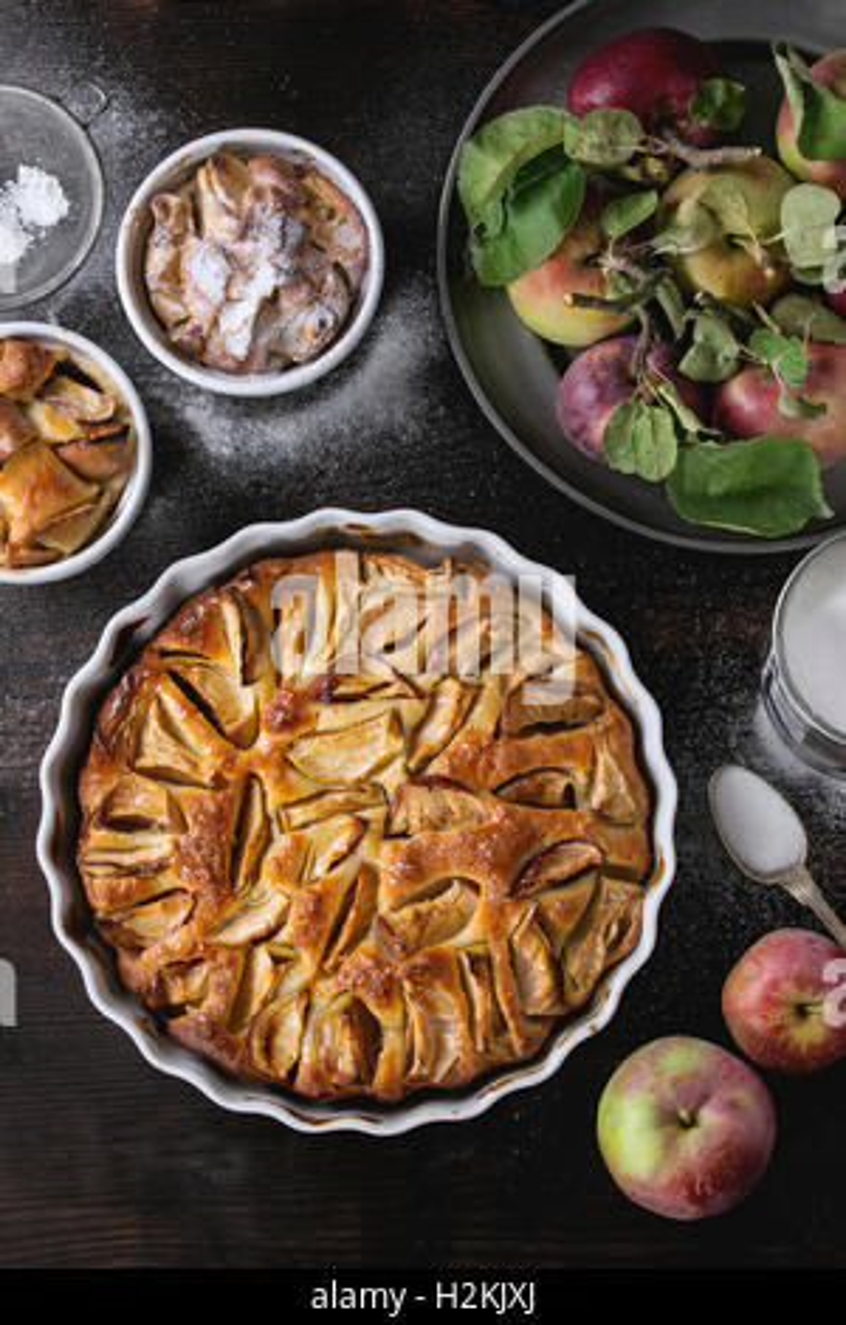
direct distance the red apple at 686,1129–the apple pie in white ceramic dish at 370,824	18.4 cm
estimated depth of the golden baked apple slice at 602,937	101.7 cm
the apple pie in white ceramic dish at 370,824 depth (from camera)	102.3 cm
